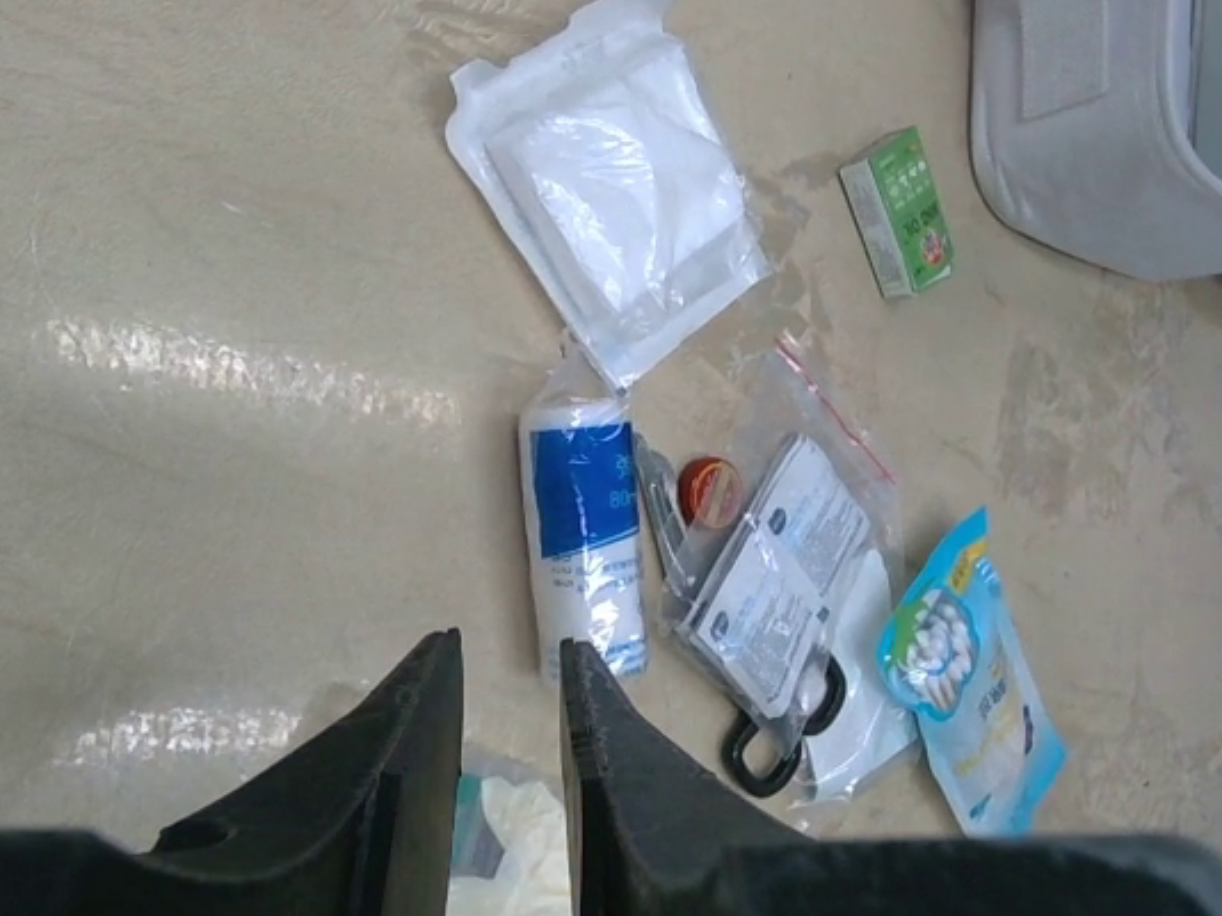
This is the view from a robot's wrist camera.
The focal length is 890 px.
| further back: the white gauze packet at [585, 142] or the blue packet at [951, 659] | the blue packet |
| true distance the blue packet at [951, 659] to the green packet at [891, 190] | 192 mm |
| the green packet at [891, 190] len | 59 mm |
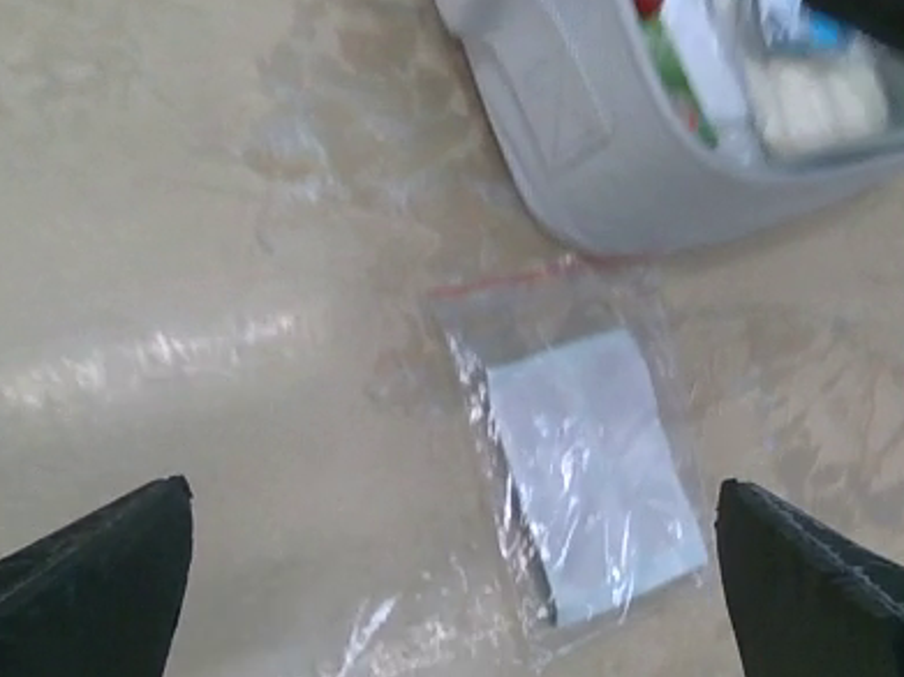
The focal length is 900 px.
| the plastic bag at [560, 350] len | 119 mm |
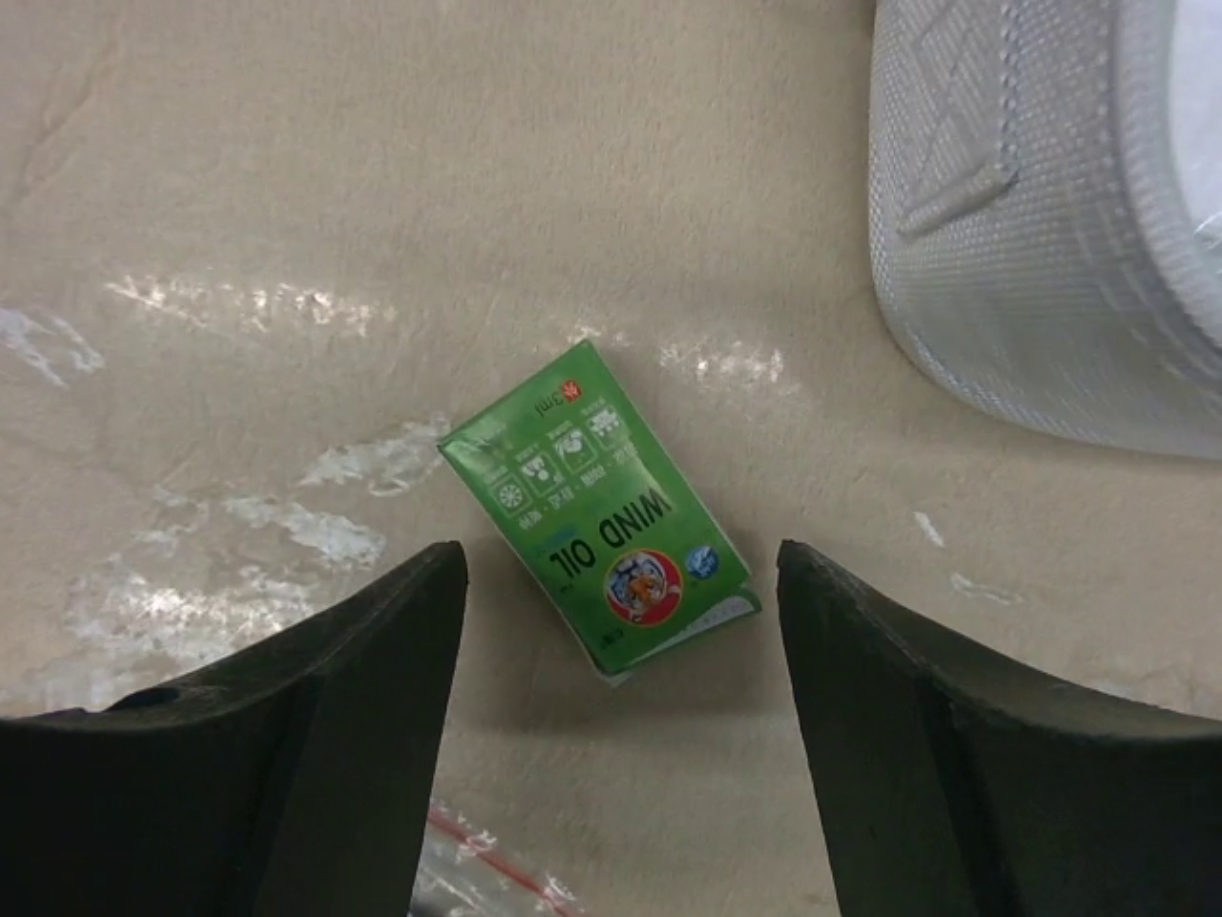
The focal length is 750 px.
| the green label at [562, 459] len | 58 mm |
